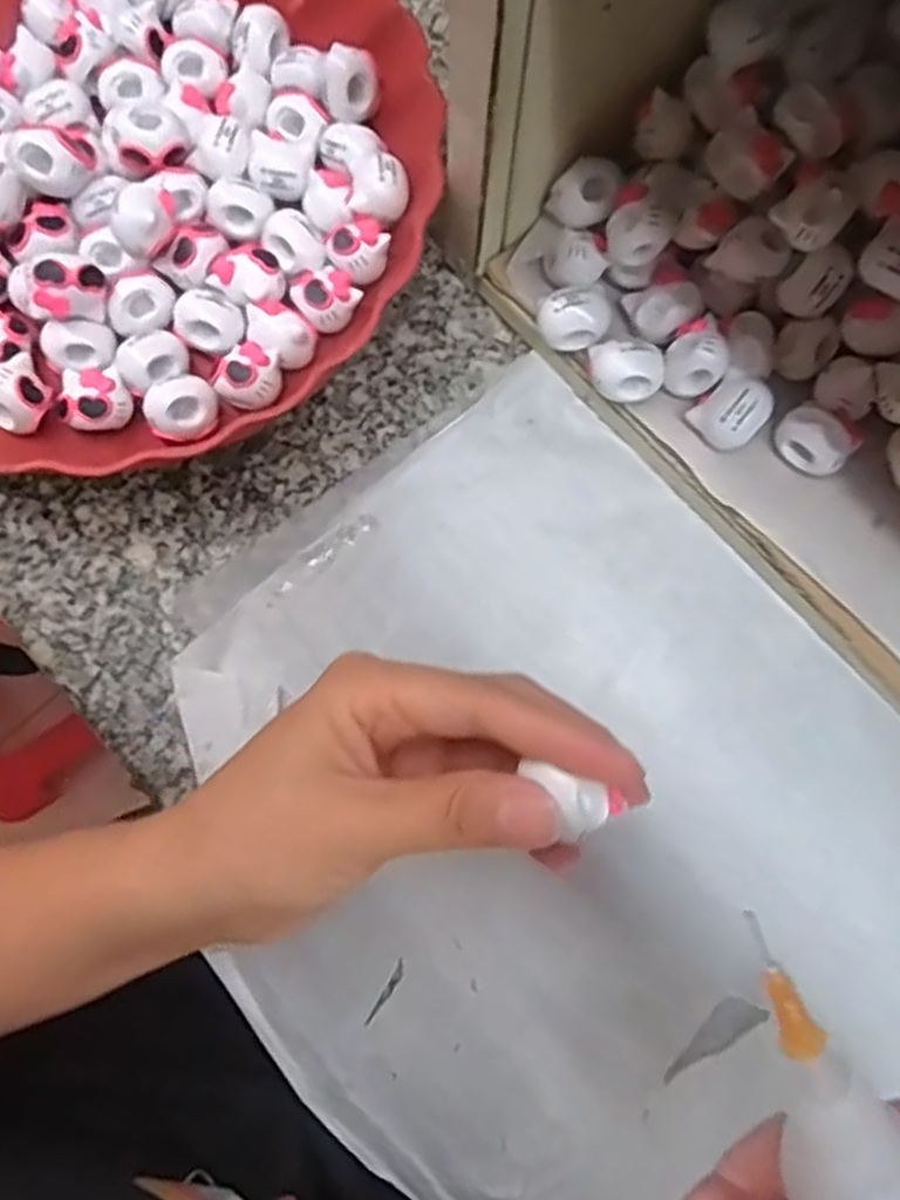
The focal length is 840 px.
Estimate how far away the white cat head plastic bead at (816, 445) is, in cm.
29.7
